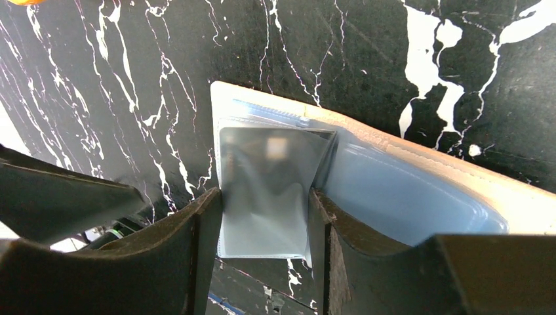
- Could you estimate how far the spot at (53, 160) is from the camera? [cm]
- Roughly 41.0 cm
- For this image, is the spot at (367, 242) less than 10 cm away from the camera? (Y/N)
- Y
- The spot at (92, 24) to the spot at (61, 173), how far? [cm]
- Roughly 11.9 cm
